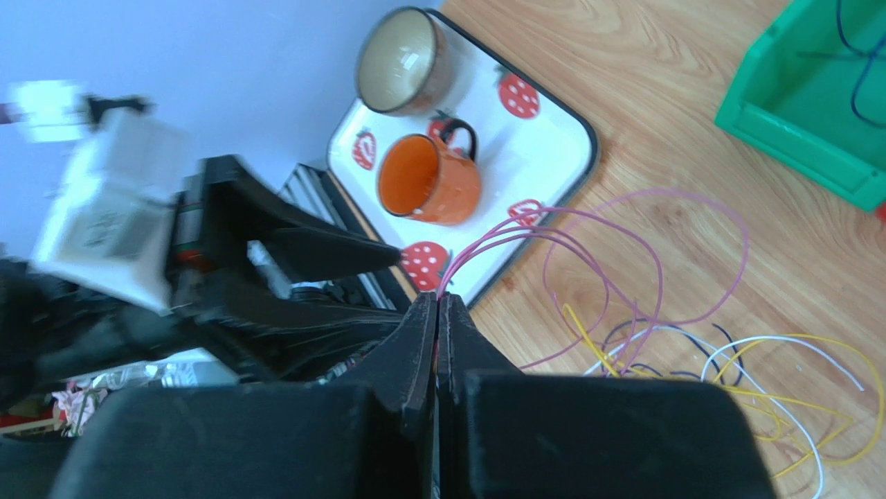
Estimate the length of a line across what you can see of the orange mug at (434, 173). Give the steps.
Physical size ≈ 11.0 cm
Edge pixels: (379, 179), (476, 169)
Size in pixels = √((476 − 379)² + (179 − 169)²) = 98 px
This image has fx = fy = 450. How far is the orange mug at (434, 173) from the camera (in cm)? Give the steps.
Depth = focal length × physical size ÷ size in pixels = 450 × 11.0 ÷ 98 = 50.5 cm
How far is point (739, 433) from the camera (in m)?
0.032
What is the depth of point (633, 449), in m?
0.031
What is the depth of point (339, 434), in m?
0.032
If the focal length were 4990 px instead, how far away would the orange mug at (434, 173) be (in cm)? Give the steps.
Depth = focal length × physical size ÷ size in pixels = 4990 × 11.0 ÷ 98 = 560.1 cm
